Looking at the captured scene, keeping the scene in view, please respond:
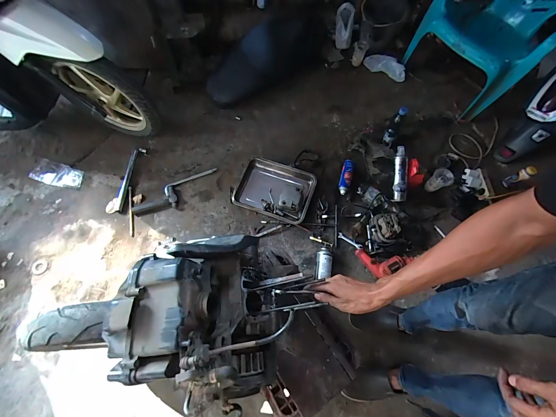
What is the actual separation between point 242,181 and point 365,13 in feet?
3.560

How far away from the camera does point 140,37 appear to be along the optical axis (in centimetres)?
128.1

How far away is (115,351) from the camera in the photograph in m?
0.458

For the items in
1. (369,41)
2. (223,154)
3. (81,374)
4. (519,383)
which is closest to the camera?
(519,383)

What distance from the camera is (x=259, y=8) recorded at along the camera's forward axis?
1.492 meters

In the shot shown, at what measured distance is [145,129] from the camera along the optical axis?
1.220 metres

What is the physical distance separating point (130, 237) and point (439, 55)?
194.5cm

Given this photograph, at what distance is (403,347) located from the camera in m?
0.975

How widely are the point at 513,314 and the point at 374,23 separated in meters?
1.477

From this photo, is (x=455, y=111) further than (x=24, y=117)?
Yes

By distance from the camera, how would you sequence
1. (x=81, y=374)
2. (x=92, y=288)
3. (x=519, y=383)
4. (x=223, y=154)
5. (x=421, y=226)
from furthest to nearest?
(x=223, y=154) → (x=421, y=226) → (x=92, y=288) → (x=81, y=374) → (x=519, y=383)

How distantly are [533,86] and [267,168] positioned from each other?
146.7 centimetres

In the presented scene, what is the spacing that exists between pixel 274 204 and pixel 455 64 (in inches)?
53.07

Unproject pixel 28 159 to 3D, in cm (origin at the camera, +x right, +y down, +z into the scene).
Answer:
(-117.2, -22.8, 120.8)

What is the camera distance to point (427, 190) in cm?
122.6

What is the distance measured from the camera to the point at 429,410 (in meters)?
0.877

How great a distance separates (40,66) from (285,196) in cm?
104.2

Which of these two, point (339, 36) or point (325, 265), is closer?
point (325, 265)

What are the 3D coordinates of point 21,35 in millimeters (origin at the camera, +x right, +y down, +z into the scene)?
(-789, -534, 791)

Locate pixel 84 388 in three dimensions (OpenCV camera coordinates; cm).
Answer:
(-66.2, 61.6, 87.8)

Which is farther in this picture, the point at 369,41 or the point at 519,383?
the point at 369,41

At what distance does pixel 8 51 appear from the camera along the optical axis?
0.849 metres

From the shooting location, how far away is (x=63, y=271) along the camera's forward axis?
1.054 metres
